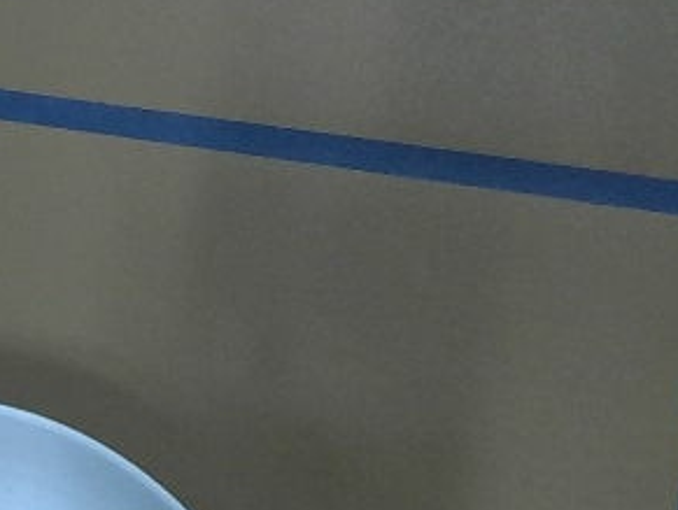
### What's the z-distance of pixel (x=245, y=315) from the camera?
Around 0.332 m.

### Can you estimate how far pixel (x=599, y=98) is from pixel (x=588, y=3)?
They're about 0.029 m apart.

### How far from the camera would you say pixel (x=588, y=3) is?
Somewhere near 0.331 m.

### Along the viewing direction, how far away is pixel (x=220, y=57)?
0.339 m from the camera.

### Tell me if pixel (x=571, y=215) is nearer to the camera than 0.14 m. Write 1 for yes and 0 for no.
0

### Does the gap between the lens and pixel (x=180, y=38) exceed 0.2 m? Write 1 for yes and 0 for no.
1

